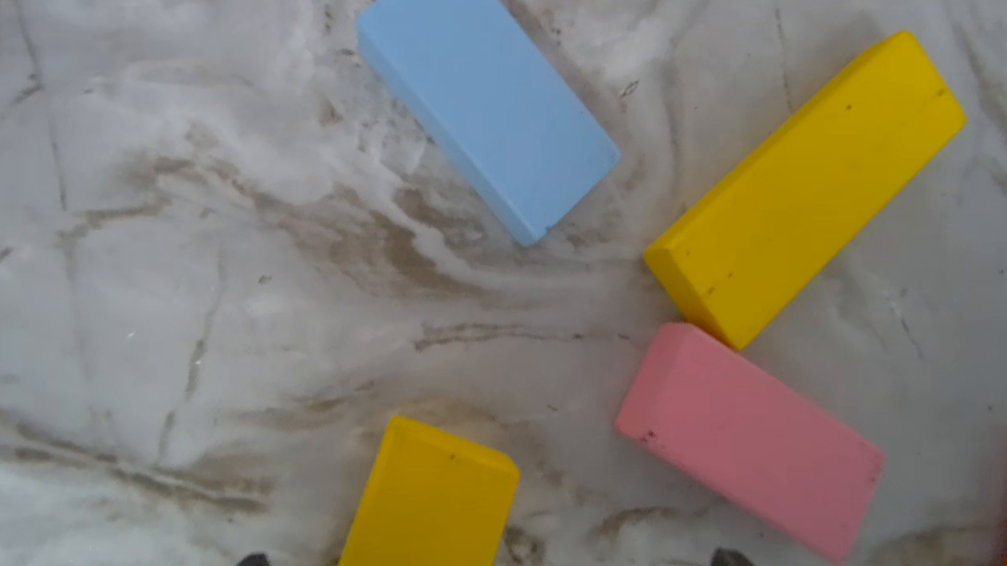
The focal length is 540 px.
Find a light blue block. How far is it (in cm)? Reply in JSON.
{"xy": [445, 45], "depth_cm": 11.8}
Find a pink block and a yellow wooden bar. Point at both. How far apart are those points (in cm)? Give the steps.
Pink block: pixel (710, 414), depth ≈ 12.2 cm
Yellow wooden bar: pixel (742, 251), depth ≈ 12.8 cm
Gap in the image plane ≈ 3.6 cm
Depth gap = 12.8 − 12.2 = 0.6 cm
Straight-line distance = √(gap in the image plane² + depth gap²) = √(3.6² + 0.6²) = 3.6 cm
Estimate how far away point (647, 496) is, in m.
0.13
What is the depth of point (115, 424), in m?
0.12
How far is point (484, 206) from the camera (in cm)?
13.2
